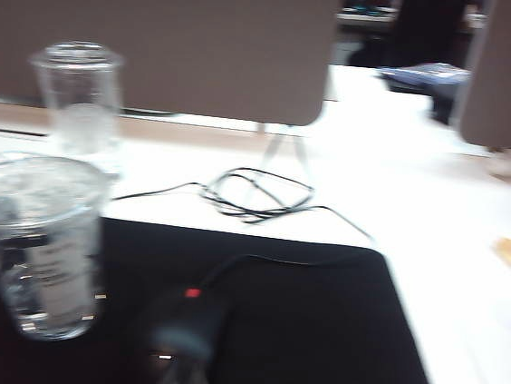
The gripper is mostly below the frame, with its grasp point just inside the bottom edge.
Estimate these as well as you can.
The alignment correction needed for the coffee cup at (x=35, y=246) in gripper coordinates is 10.4 cm left and 5.8 cm down.
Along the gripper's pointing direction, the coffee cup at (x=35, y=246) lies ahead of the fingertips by 13.1 cm.
